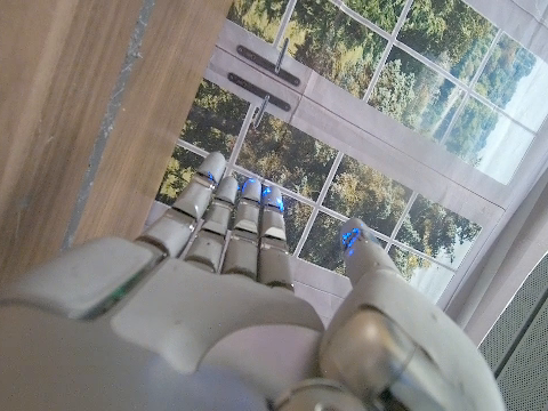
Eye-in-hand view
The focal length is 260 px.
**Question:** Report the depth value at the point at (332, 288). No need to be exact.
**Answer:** roughly 58 cm

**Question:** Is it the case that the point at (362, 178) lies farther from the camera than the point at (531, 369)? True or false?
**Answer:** false

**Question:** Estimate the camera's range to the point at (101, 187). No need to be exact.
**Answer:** roughly 26 cm

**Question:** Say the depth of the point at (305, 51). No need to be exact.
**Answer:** roughly 47 cm

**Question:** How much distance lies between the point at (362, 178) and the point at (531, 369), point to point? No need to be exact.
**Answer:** roughly 121 cm

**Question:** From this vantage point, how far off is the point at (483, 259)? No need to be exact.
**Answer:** roughly 61 cm

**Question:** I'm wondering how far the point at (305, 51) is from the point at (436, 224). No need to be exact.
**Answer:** roughly 45 cm

